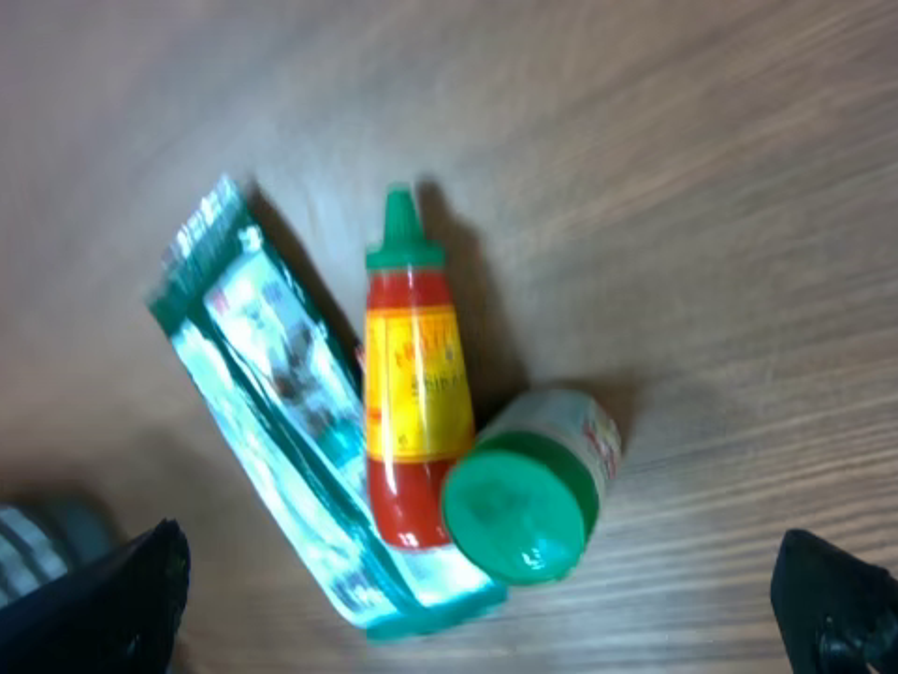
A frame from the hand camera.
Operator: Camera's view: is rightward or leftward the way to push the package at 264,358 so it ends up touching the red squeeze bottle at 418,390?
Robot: rightward
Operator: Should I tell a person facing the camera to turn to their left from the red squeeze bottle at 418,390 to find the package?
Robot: no
